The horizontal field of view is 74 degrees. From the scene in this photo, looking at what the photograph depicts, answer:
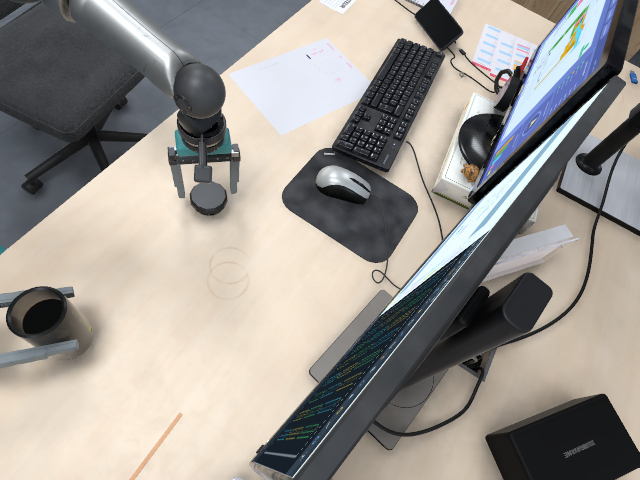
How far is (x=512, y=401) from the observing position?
73.0 cm

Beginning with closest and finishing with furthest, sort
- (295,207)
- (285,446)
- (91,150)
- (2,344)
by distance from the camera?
(285,446)
(2,344)
(295,207)
(91,150)

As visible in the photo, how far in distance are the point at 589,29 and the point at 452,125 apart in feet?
1.305

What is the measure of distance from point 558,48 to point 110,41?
745mm

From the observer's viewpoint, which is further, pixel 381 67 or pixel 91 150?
pixel 91 150

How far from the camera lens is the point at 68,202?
0.757m

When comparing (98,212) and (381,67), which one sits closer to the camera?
(98,212)

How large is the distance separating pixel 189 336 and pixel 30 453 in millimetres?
252

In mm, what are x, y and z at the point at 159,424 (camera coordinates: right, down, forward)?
(-235, 270, 619)

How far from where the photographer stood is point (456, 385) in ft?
2.381

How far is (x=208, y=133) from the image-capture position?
0.602m

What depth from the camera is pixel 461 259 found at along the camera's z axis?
0.362m

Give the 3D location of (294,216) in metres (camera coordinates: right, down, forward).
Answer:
(-0.050, -0.046, 0.827)

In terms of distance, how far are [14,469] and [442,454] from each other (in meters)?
0.612

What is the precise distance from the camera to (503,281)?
2.764 feet

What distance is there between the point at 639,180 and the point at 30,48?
5.596ft

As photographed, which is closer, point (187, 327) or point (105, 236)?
point (187, 327)

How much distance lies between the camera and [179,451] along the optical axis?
1.993 ft

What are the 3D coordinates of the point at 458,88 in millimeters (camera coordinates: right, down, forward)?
(360, -394, 1098)

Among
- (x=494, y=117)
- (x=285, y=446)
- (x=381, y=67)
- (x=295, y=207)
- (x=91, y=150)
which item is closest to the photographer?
(x=285, y=446)

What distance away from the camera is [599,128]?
3.686ft

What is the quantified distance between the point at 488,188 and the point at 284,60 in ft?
1.982

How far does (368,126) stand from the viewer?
0.943m
